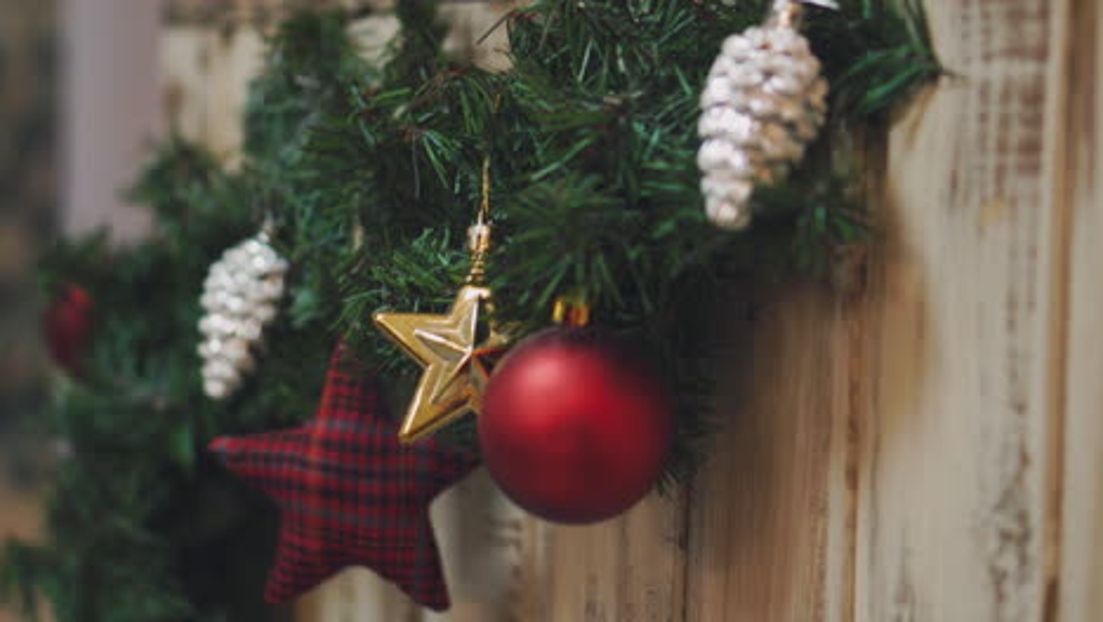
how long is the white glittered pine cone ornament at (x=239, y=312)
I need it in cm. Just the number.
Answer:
6.9
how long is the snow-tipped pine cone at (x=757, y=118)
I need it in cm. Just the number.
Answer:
6.0
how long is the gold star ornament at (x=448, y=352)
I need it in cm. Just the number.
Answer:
7.3
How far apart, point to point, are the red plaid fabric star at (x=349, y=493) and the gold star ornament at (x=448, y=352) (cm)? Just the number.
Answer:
10.1
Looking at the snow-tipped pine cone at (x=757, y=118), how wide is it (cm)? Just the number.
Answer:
3.4
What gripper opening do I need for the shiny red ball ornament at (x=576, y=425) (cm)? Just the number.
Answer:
5.8
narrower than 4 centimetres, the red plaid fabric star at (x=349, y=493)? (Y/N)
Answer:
N
